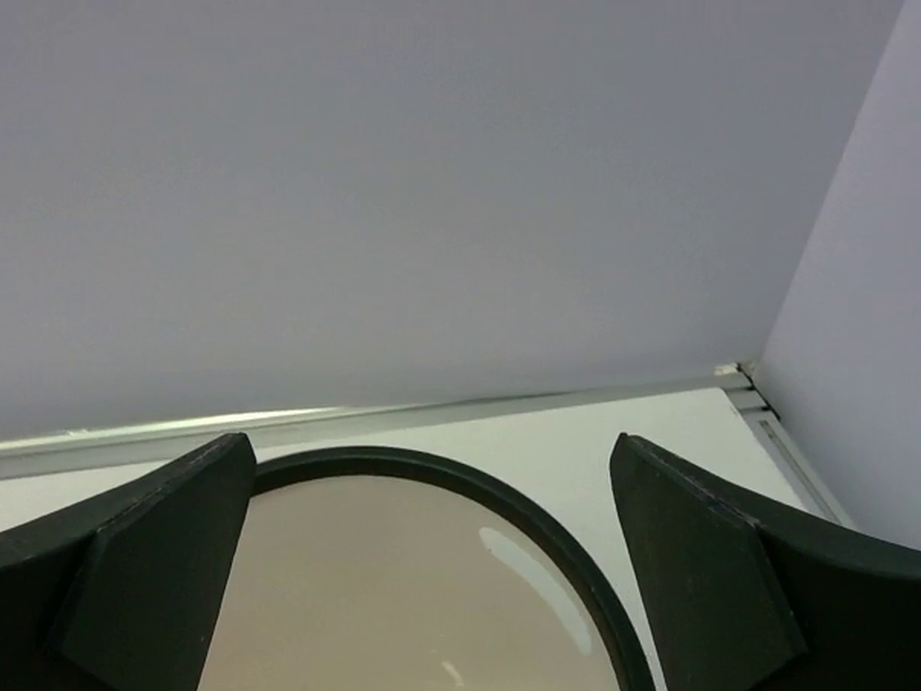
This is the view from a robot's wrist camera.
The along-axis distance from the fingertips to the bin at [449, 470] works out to forty-one millimetres.
